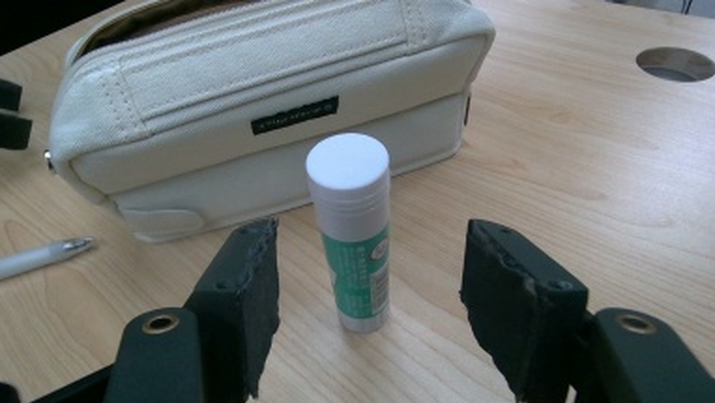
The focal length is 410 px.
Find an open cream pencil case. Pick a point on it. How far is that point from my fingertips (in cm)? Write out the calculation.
Where the fingertips would meet: pixel (370, 248), depth ≈ 11.2 cm
Open cream pencil case: pixel (270, 104), depth ≈ 16.8 cm
Forward = object depth - fingertip depth = 16.8 - 11.2 = 5.6 cm
Right of the fingertips ≈ -3.7 cm
Down from the fingertips ≈ -5.6 cm
Straight-line distance = √(forward² + right² + down²) = √(5.6² + (-3.7)² + (-5.6)²) = 8.7 cm
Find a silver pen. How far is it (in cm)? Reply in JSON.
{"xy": [12, 265], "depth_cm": 22.7}
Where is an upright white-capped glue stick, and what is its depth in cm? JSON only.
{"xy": [354, 244], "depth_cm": 14.0}
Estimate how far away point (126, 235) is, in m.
0.245
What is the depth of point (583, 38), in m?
0.334
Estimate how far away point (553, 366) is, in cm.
7.4
